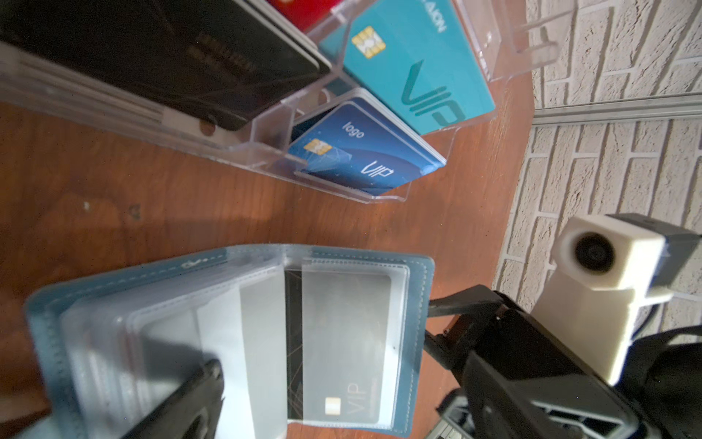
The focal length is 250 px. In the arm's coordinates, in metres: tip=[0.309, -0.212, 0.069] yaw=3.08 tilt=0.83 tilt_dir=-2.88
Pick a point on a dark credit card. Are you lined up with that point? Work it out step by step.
Dark credit card: at (342, 342)
Where the gripper would land if it went straight down: (286, 329)
Error right in the picture ~ 0.018 m
Error up in the picture ~ -0.007 m
Picture right, in the arm's axes = (cos(yaw), sin(yaw)) = (cos(3.08), sin(3.08)) = (-0.998, 0.062)
Picture up, in the arm's axes = (-sin(yaw), cos(yaw)) = (-0.062, -0.998)
Move = error right * picture right + error up * picture up = 0.018 * (-0.998, 0.062) + (-0.007) * (-0.062, -0.998) = (-0.018, 0.008) m
Goal = tip + move = (0.309, -0.212) + (-0.018, 0.008) = (0.291, -0.204) m
Distance to move = sqrt((-0.018)**2 + 0.008**2) = 0.01970 m
Lined up (within 0.02 m)? 0.01970 < 0.02, so yes
